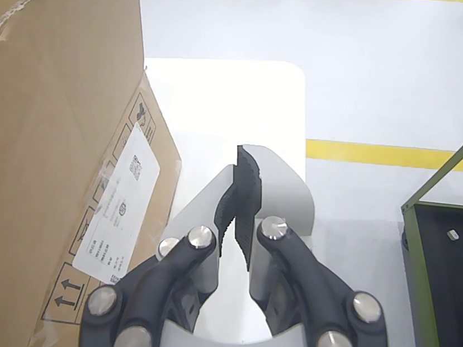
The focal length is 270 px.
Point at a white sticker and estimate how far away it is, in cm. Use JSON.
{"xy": [107, 247], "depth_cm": 21.4}
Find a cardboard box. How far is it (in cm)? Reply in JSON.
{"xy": [32, 91], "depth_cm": 10.2}
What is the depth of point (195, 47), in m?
1.608
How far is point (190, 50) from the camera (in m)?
1.593
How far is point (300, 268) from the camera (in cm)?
7.7
